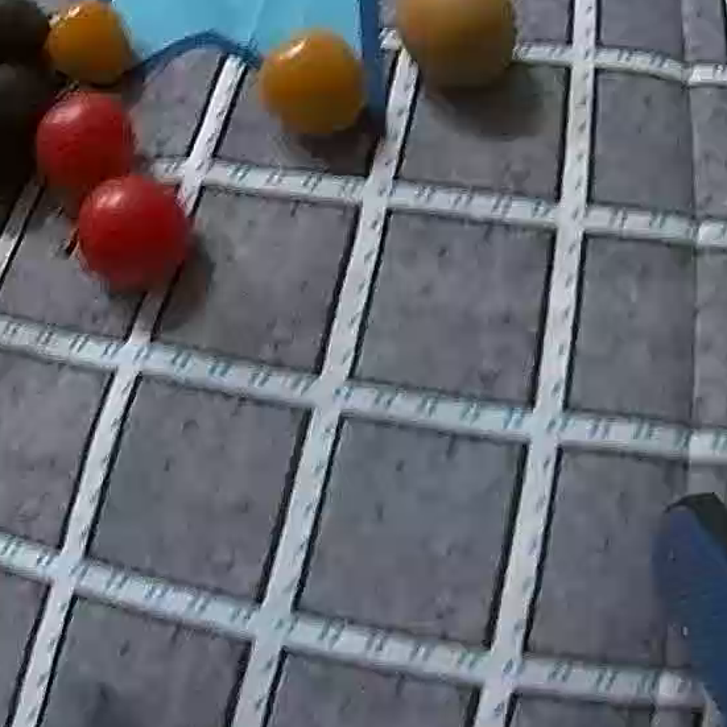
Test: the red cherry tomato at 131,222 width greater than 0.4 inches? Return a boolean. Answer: True
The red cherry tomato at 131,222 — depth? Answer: 14.8 centimeters.
